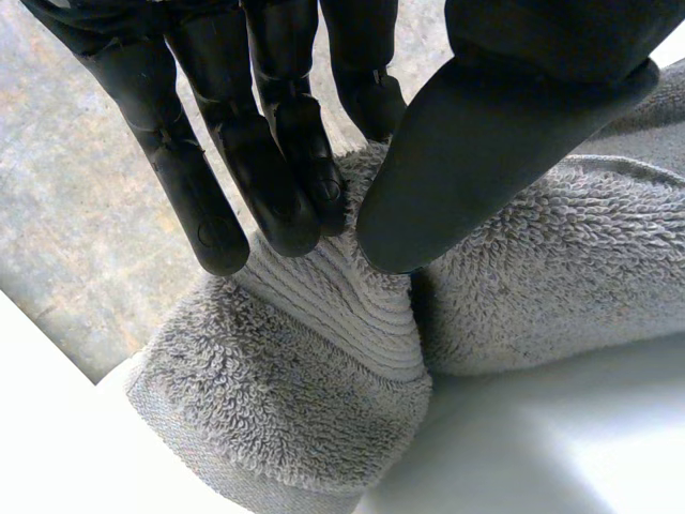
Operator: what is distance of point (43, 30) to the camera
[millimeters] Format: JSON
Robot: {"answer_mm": 584}
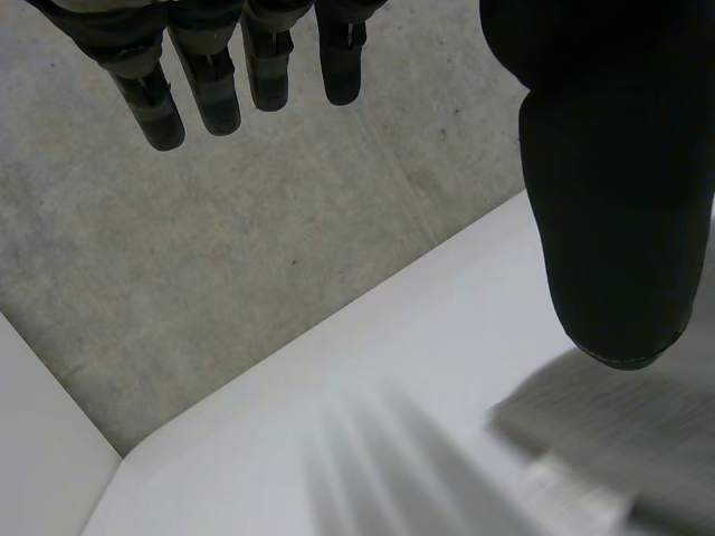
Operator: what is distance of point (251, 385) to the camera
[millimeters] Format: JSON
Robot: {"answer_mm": 599}
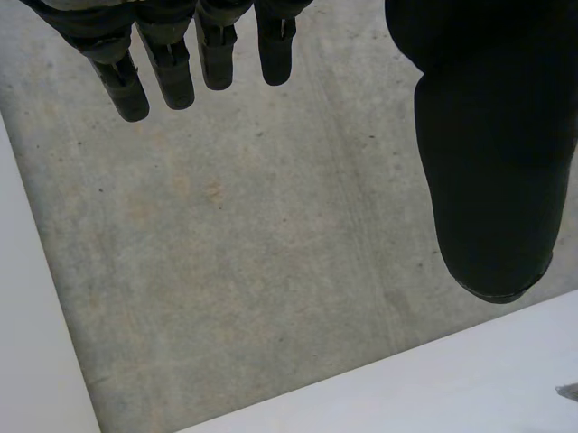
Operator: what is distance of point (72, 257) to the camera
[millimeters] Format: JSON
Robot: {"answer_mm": 643}
